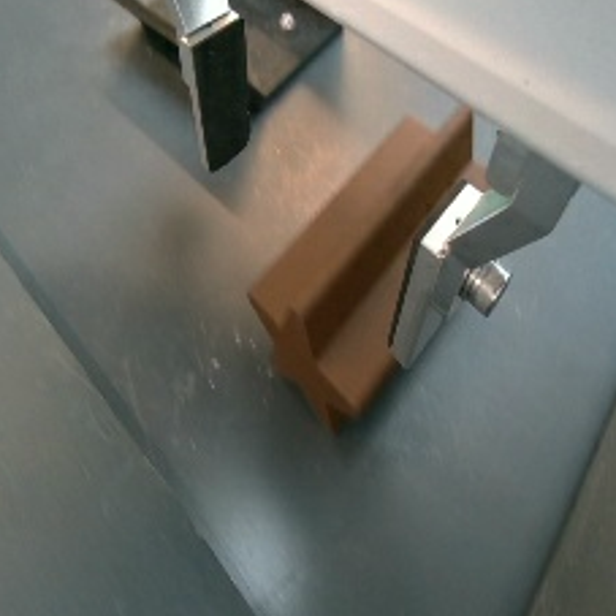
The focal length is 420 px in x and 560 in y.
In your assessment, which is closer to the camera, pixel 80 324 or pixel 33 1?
pixel 80 324

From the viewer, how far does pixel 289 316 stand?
0.14 metres

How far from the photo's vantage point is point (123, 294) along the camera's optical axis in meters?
0.20

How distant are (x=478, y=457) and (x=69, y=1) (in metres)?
0.36

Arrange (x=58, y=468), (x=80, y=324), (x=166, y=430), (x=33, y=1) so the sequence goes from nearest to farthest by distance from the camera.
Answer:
(x=58, y=468) < (x=166, y=430) < (x=80, y=324) < (x=33, y=1)

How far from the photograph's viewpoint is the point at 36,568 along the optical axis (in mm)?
110

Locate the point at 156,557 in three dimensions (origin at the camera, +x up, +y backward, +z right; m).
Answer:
(-0.059, -0.129, -0.048)

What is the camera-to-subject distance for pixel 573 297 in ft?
0.64

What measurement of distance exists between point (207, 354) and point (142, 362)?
0.03m

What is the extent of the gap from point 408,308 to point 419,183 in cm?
4.7

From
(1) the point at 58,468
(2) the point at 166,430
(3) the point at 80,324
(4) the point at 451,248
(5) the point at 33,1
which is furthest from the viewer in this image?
(5) the point at 33,1

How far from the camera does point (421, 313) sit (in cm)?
12.4

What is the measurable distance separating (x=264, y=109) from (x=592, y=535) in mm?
217

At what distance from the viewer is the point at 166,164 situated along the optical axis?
0.768ft

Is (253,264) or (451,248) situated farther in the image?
(253,264)

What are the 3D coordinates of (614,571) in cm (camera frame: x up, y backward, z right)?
(-5.9, -12.9, 9.1)

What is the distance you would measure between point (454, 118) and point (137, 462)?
15.6 centimetres

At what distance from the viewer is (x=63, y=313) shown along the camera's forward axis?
0.637 feet

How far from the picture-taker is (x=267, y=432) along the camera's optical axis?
169 mm

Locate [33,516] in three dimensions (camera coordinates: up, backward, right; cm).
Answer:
(-4.6, -11.9, -8.0)

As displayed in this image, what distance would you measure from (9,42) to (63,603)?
307mm

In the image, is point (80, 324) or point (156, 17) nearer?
point (80, 324)

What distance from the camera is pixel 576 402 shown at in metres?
0.17
